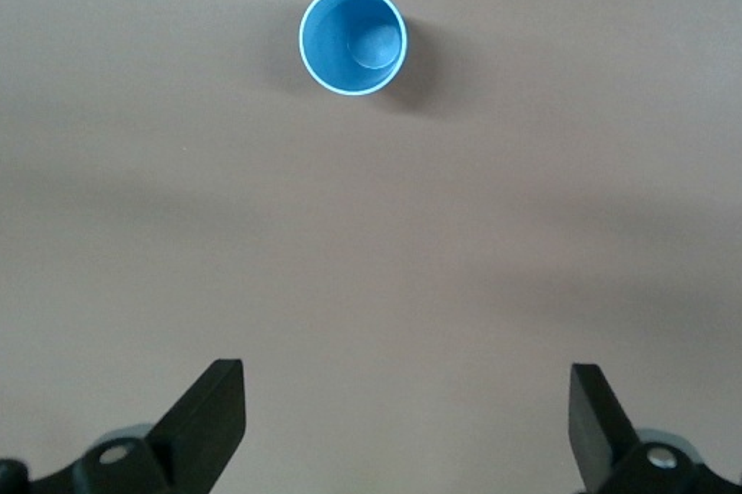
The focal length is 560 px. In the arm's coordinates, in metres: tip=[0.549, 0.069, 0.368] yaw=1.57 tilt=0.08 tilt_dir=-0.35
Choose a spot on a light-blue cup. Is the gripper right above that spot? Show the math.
Light-blue cup: pixel (353, 32)
Where the gripper would land: (443, 162)
Error right in the picture ≈ -0.079 m
Error up in the picture ≈ 0.119 m
Picture right, in the arm's axes = (cos(yaw), sin(yaw)) = (cos(1.57), sin(1.57)) = (0.001, 1.000)
Picture up, in the arm's axes = (-sin(yaw), cos(yaw)) = (-1.000, 0.001)
Move = error right · picture right + error up · picture up = -0.079 · (0.001, 1.000) + 0.119 · (-1.000, 0.001) = (-0.119, -0.079) m
Goal = tip + move = (0.549, 0.069) + (-0.119, -0.079) = (0.430, -0.010) m
Distance to move = √((-0.119)² + (-0.079)²) = 0.143 m
Lined up (within 0.02 m)? 0.143 ≥ 0.02, so no
